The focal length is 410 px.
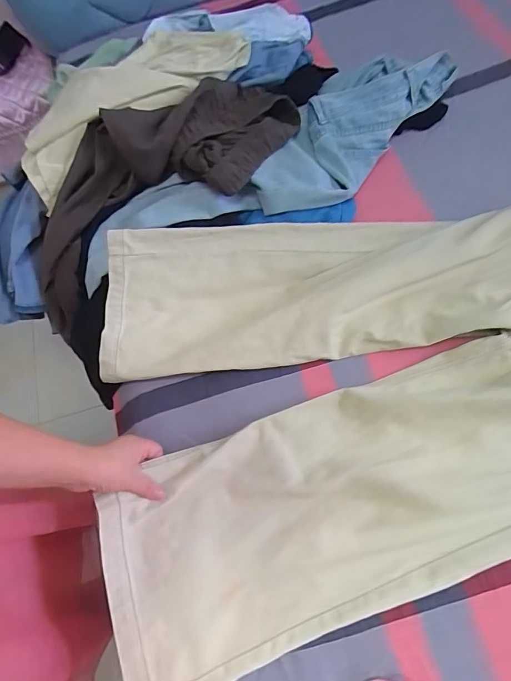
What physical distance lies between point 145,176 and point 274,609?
2.277 ft

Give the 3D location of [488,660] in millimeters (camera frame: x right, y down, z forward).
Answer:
(271, 373, 473)

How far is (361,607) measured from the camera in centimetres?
48.5

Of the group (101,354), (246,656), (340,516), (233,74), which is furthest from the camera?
(233,74)

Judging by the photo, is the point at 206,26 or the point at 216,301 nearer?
the point at 216,301

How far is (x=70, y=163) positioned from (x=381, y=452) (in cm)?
71.8

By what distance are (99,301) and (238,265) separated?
0.304 m

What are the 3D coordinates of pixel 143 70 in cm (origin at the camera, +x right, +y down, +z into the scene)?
(-20.2, -48.3, 72.8)

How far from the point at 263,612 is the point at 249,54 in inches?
34.43

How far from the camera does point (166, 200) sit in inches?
28.35

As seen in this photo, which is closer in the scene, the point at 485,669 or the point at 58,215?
the point at 485,669

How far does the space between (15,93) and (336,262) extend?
1.034m

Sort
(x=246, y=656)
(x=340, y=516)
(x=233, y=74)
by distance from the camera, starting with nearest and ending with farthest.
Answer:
1. (x=246, y=656)
2. (x=340, y=516)
3. (x=233, y=74)

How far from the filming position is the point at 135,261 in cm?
68.2

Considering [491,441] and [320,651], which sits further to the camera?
[491,441]

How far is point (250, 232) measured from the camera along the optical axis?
0.681 metres

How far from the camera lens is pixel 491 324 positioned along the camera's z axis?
0.584 metres

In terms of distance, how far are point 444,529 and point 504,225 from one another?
18.42 inches

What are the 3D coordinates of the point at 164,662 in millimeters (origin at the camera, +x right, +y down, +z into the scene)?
(-102, 362, 456)

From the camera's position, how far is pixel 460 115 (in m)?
0.783

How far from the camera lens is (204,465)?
54.6cm

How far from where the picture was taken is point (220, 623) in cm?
48.3

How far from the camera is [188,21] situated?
2.694ft
